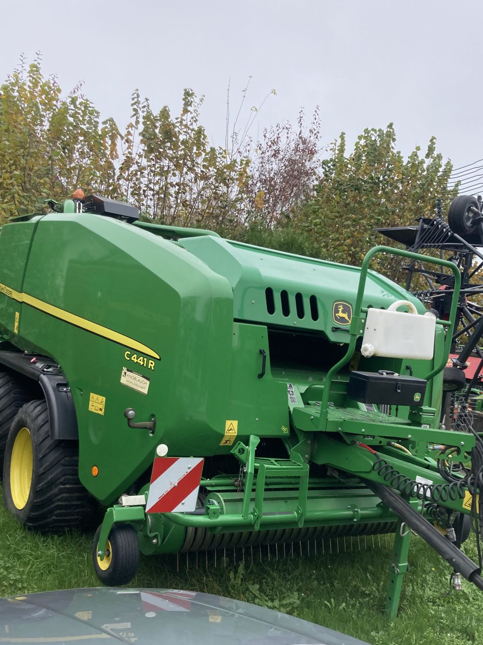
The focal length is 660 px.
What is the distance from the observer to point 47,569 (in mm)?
3825

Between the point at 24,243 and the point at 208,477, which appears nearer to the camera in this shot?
the point at 208,477

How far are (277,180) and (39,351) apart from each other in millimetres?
10932

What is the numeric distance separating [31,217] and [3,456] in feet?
6.61

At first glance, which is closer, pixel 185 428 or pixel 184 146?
pixel 185 428

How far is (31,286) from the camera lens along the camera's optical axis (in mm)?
4888

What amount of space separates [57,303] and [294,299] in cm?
163

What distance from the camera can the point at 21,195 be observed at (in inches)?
349

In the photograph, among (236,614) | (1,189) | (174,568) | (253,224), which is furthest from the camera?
(253,224)

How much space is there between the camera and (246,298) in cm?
367

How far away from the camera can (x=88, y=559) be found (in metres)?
3.95

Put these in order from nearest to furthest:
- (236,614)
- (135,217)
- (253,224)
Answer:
(236,614)
(135,217)
(253,224)

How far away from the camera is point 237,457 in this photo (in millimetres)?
3537

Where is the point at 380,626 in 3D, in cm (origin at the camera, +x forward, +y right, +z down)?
(351, 75, 164)

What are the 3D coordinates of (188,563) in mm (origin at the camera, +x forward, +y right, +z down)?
(4004, -325, 1474)

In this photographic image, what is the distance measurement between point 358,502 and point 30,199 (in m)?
6.75

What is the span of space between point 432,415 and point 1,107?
817 cm

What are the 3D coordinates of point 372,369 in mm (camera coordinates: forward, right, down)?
(4329, 855, 308)

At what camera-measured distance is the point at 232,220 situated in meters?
11.0

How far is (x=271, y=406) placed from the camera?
366 cm

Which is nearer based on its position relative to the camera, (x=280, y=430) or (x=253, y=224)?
(x=280, y=430)

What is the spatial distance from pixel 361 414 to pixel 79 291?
1.87 meters

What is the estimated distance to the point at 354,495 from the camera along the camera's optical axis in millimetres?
3876
